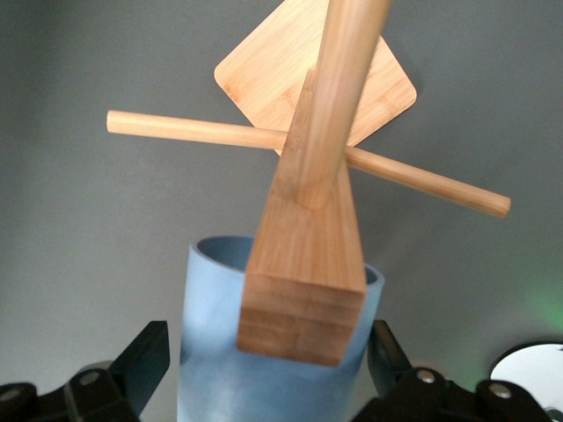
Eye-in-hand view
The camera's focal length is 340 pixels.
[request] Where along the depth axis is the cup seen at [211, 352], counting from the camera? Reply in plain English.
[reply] Roughly 0.105 m.
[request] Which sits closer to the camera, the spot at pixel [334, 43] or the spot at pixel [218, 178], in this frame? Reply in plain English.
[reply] The nearer one is the spot at pixel [334, 43].
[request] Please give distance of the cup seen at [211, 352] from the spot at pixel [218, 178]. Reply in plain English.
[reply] Around 0.348 m, point to point.
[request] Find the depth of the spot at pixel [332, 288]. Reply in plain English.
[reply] I'd say 0.069 m.
